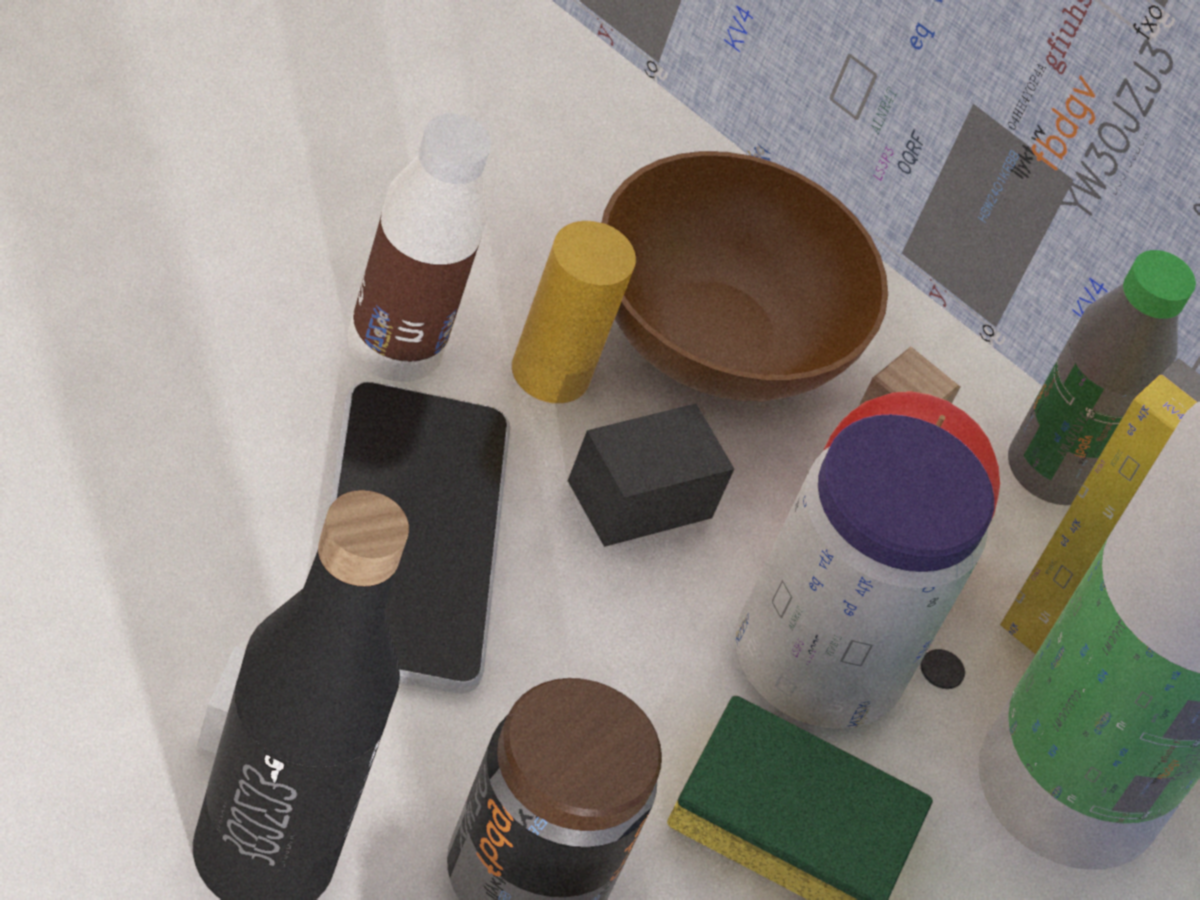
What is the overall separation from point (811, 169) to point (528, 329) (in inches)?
22.03

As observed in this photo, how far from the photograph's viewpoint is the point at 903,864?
4.474 feet

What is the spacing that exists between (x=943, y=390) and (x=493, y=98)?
28.0 cm

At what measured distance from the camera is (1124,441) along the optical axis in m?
1.374

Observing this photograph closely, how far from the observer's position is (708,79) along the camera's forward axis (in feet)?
6.637

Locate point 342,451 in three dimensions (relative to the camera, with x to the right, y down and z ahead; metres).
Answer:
(-0.117, 0.001, 1.447)

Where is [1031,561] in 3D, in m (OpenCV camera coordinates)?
(0.205, 0.053, 1.517)

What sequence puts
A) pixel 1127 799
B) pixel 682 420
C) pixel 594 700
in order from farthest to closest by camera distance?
pixel 682 420
pixel 1127 799
pixel 594 700

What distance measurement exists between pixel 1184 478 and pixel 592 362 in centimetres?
33.9

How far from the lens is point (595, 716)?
127.3cm

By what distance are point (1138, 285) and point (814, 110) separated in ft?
1.845

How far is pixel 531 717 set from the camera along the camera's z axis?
1.265 meters

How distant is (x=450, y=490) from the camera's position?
144.8cm

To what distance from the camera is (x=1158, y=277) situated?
144.6 cm

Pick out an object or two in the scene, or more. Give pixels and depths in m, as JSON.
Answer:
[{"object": "bowl", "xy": [745, 275], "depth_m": 1.578}, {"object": "coin", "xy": [942, 669], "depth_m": 1.461}]

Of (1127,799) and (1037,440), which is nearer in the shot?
(1127,799)

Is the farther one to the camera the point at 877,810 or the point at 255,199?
the point at 255,199

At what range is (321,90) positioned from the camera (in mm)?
1593
